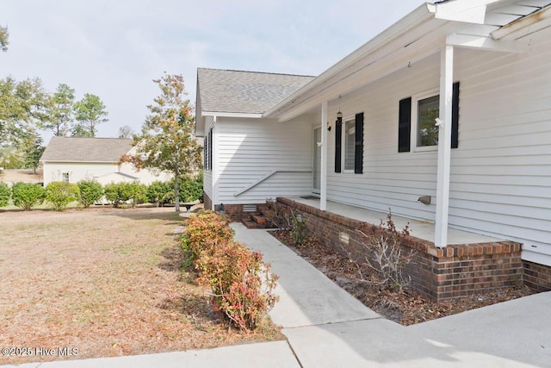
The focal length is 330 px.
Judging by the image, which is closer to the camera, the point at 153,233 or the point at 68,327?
the point at 68,327

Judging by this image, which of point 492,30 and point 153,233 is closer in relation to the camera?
point 492,30

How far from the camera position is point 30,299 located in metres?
4.11

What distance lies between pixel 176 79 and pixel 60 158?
19214mm

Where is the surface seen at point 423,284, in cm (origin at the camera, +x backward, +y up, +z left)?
(-380, -117, -171)

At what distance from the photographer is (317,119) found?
1015cm

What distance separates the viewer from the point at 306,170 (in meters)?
10.5

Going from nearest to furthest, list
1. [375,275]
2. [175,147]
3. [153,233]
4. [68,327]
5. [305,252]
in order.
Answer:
[68,327], [375,275], [305,252], [153,233], [175,147]

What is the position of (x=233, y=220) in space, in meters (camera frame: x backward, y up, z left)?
(-9.91, -1.10, 1.27)

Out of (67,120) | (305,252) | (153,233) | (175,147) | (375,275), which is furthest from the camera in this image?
(67,120)

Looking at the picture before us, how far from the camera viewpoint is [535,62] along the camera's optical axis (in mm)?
3684

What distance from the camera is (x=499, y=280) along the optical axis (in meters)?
3.76

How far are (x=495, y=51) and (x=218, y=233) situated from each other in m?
4.57

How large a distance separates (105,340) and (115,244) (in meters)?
4.95

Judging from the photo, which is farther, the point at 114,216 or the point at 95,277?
the point at 114,216

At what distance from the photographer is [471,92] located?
4.54 meters

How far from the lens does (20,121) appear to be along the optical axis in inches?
976

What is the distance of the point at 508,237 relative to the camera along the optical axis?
3.93 meters

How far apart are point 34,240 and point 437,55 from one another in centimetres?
955

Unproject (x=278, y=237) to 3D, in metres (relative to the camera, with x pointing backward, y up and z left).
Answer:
(-7.69, -1.25, -0.07)

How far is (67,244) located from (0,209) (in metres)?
13.6

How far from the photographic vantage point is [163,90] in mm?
13102

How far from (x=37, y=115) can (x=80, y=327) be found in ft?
102
